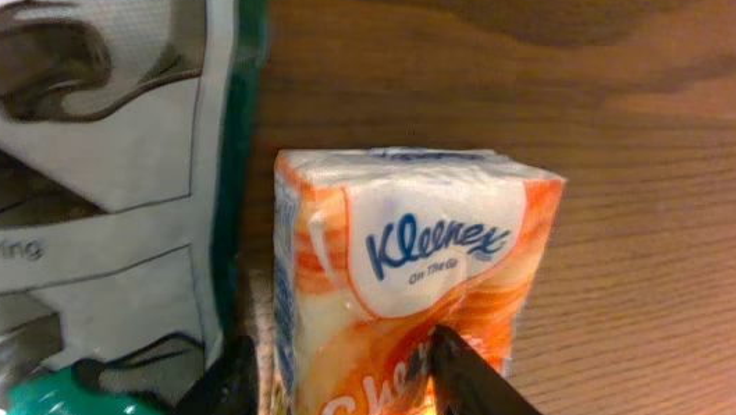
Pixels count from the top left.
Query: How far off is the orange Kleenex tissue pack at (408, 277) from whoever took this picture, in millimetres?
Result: About 76 millimetres
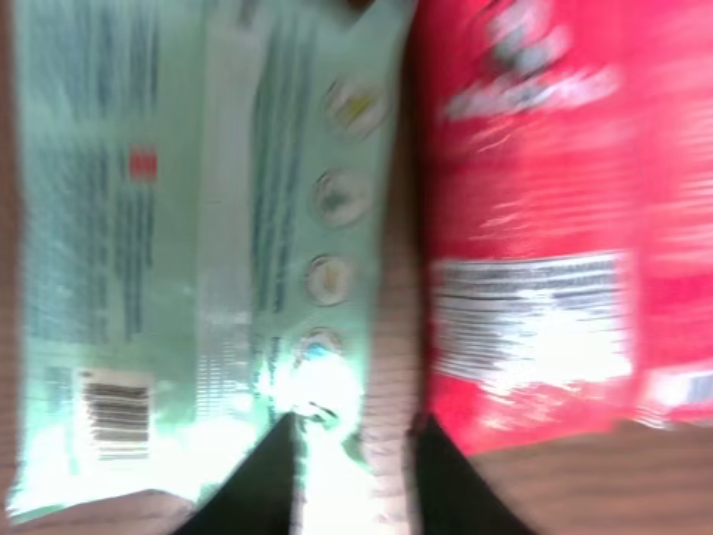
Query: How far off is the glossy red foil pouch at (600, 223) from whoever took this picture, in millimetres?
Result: About 111 millimetres
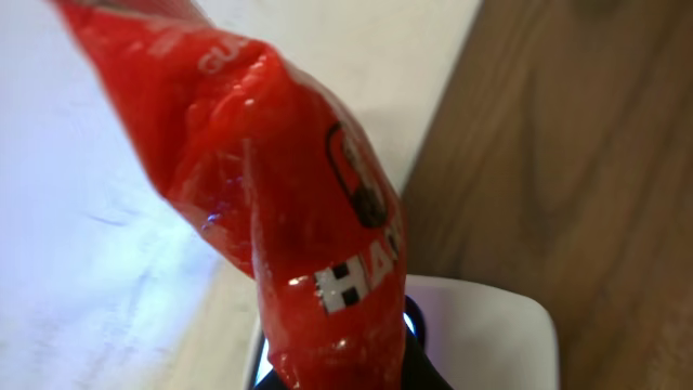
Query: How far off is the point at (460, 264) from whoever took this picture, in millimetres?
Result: About 210 millimetres
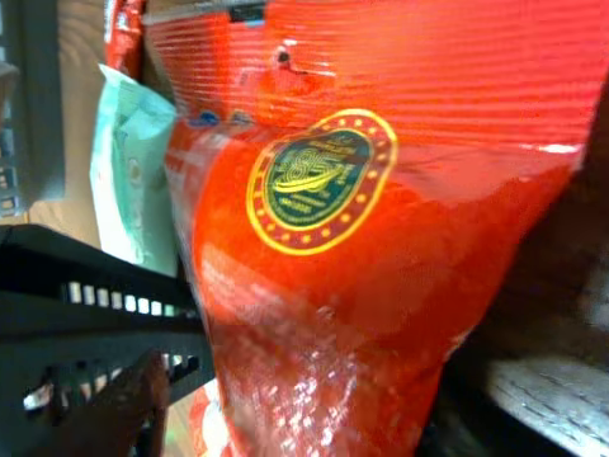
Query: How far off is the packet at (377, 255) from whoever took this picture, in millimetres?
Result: About 73 millimetres
